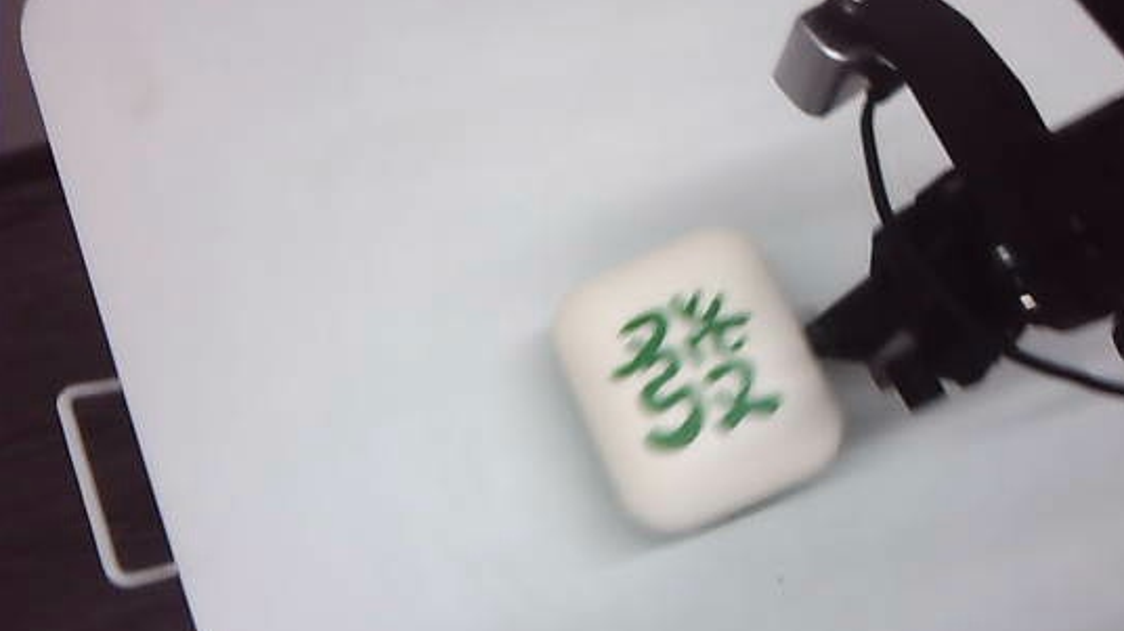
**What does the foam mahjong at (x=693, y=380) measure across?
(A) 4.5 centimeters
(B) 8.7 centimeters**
(B) 8.7 centimeters

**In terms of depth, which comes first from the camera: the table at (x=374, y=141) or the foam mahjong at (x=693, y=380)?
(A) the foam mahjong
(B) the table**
(A) the foam mahjong

